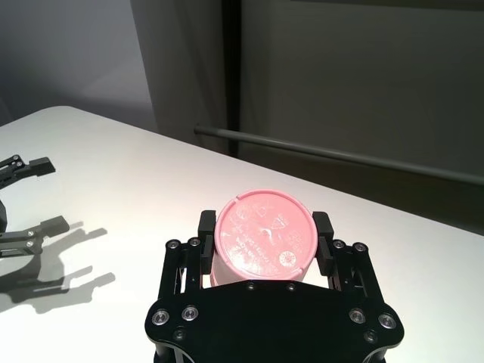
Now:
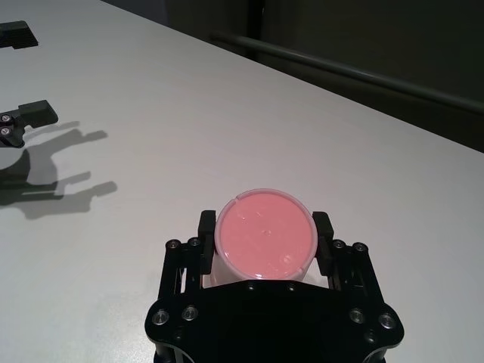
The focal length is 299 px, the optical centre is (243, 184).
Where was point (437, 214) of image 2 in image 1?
[388, 275]
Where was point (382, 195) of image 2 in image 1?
hidden
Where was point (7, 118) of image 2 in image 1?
[32, 233]
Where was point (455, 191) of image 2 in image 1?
[402, 253]
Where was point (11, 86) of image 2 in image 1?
[26, 196]
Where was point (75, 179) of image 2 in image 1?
[79, 273]
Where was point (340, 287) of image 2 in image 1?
on the gripper
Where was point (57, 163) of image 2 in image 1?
[64, 261]
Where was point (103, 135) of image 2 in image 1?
[104, 232]
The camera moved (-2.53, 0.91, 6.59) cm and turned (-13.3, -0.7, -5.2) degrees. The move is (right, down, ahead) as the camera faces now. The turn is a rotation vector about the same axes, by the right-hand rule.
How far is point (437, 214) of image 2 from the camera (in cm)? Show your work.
Same point in image 1: (388, 275)
Lens distortion: small
Without the rotation = (388, 275) rotated by (13.3, 0.7, 5.2) degrees = (380, 216)
Disparity in x = 380 - 437 = -57 px
Pixels from centre = 380 - 243 = 137 px
Depth = (focal length * move right - pixels from centre * move ahead) / disparity = (299 * (-2.53) - 137 * 6.59) / (-57) = (-756.47 - 902.83) / (-57) = -1659.3 / (-57) = 29.1 cm
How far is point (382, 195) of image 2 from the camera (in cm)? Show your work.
Same point in image 1: hidden, so can't triangulate
Depth ~ 29.8 cm
